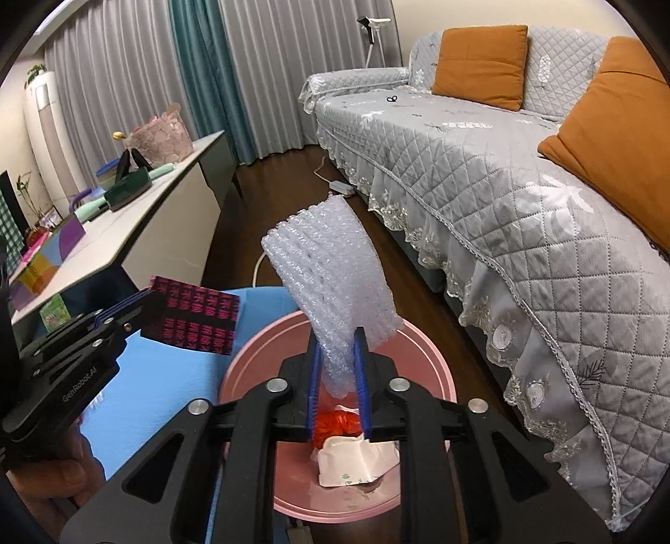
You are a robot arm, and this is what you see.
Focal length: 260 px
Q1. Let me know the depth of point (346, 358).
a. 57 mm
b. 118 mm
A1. b

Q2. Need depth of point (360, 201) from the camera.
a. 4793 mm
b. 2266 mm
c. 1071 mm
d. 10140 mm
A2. c

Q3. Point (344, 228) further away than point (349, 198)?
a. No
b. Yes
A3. a

